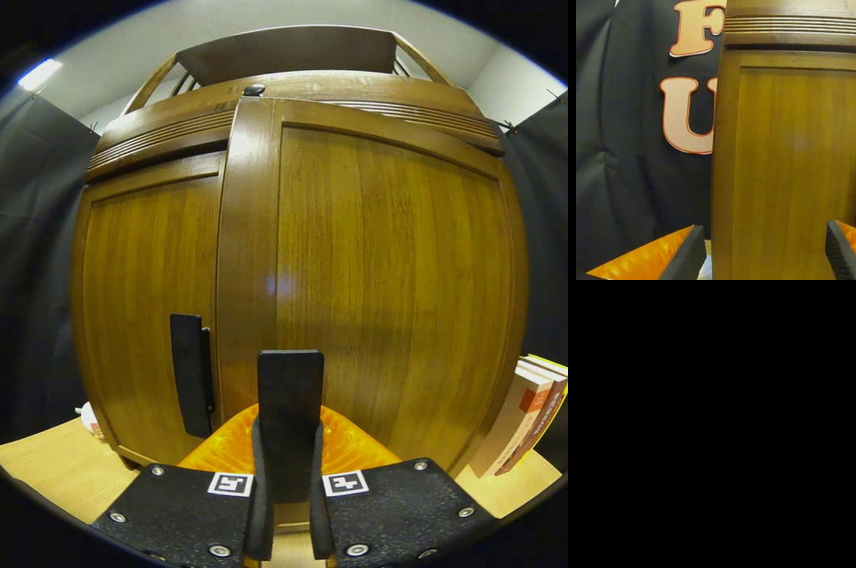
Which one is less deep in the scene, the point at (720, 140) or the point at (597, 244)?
the point at (720, 140)
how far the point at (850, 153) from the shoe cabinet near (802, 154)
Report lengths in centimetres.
approximately 7.7cm
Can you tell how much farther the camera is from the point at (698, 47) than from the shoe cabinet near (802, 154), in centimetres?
approximately 55.2cm
